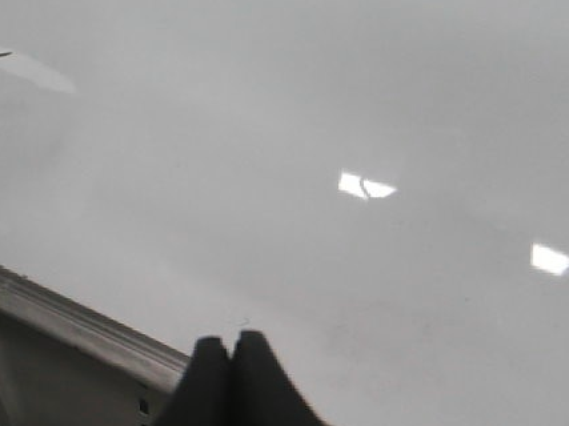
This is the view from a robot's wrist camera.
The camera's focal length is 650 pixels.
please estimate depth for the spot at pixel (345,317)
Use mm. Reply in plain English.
The spot at pixel (345,317) sits about 262 millimeters away.
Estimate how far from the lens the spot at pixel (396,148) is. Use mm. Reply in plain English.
About 251 millimeters from the camera.
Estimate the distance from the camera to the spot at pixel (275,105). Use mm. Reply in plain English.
About 259 millimeters from the camera.
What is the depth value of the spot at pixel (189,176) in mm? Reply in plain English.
Depth: 270 millimeters.
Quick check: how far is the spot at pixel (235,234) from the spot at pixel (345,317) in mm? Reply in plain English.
Around 55 millimeters, point to point.
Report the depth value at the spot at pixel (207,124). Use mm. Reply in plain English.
266 millimeters or so.
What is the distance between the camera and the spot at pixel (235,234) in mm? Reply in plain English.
Roughly 268 millimeters.
